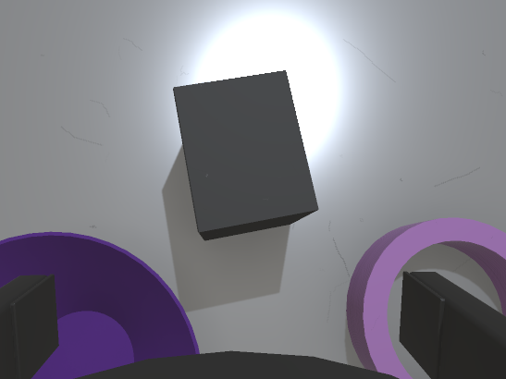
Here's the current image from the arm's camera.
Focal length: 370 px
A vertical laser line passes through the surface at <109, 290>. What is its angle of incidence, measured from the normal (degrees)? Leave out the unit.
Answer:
52
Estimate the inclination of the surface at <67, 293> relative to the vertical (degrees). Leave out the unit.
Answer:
38
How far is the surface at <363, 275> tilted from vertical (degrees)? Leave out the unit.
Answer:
0
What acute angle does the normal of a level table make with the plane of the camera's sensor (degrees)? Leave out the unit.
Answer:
78
